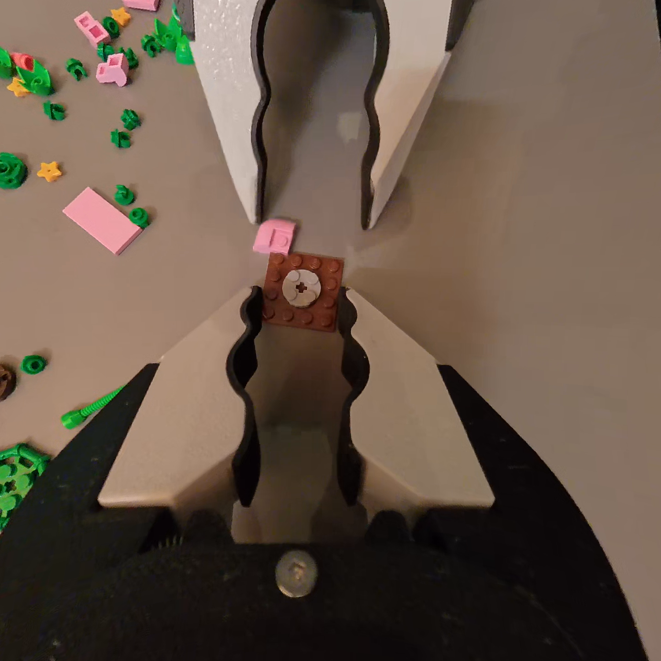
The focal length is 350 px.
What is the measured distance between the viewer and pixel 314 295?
0.488 feet

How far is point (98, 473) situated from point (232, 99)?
0.12m

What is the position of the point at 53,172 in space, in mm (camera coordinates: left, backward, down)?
(125, -151, -71)

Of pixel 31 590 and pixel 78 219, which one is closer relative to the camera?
pixel 31 590

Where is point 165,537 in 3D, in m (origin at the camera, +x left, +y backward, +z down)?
(0.029, -0.060, 0.036)

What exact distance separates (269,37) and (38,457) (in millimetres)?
221

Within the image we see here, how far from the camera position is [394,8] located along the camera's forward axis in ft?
0.36

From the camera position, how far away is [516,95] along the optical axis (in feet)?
0.61

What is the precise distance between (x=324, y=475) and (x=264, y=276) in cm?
8.6

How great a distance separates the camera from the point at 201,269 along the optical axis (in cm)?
15.2

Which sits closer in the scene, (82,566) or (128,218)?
(82,566)

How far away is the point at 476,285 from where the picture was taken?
0.16 meters

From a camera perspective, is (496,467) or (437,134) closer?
(496,467)

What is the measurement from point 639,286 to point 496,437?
14.4cm

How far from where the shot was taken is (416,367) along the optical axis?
0.10 m

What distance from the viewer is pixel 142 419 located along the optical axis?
7.5 cm

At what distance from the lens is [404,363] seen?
9.8 cm
